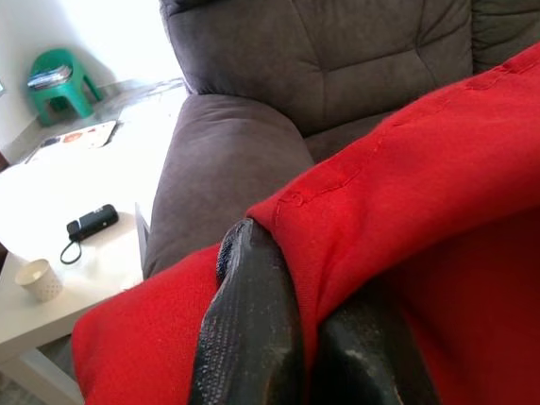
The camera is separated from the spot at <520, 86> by 4 inches.
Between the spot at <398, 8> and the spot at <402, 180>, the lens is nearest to the spot at <402, 180>.
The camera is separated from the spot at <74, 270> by 30 inches.
